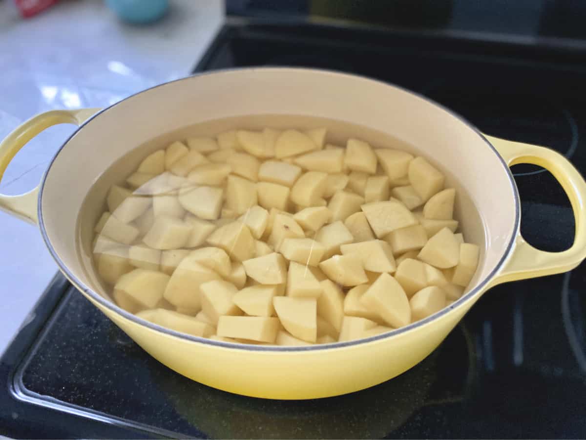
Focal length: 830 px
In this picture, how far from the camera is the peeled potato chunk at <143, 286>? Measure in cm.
I'd estimate 57.7 centimeters.
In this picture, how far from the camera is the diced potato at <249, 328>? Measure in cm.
I'd estimate 54.0 centimeters.
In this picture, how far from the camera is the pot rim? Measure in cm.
I'd estimate 47.7 centimeters.
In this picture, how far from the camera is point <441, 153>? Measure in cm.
I'd estimate 66.6 centimeters.
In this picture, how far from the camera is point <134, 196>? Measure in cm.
I'd estimate 65.3 centimeters.
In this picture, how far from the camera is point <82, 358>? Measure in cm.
I'd estimate 59.5 centimeters.
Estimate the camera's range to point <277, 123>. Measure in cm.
72.5 centimeters from the camera.
